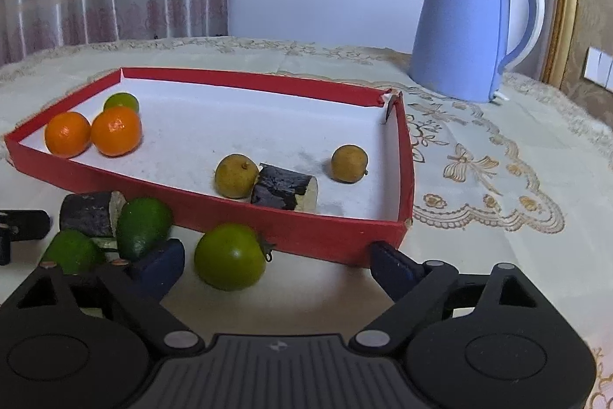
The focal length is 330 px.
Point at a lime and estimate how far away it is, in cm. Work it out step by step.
Pixel: (230, 259)
Endpoints: (214, 228), (242, 288)
Size in pixels = sqrt((242 - 214)^2 + (288 - 228)^2) = 66 px
Actual size ≈ 3.1 cm
Depth = focal length * actual size / size in pixels = 330 * 3.1 / 66 = 15.5 cm
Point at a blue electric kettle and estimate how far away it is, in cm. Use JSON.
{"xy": [460, 58], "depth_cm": 38.9}
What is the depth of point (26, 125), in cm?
23.1
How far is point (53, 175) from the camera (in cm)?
20.4
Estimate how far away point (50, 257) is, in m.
0.122
